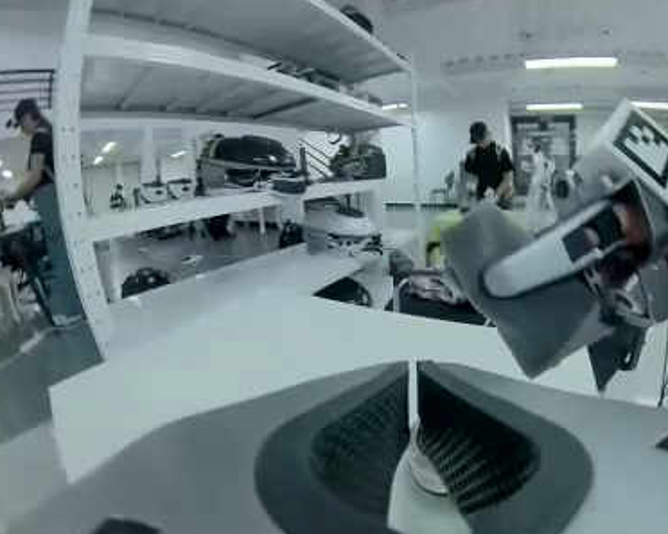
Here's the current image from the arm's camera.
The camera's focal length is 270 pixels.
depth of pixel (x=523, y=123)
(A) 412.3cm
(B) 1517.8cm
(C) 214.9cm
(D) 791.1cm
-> (A)
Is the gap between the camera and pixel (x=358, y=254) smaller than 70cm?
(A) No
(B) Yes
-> (A)
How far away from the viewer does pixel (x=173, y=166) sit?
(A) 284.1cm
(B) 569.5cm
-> (B)
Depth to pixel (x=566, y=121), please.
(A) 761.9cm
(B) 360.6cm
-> (B)
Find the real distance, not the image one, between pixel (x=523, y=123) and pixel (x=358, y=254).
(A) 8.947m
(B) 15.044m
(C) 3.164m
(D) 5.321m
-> (D)
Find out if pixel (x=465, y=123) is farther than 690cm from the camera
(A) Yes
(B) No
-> (B)
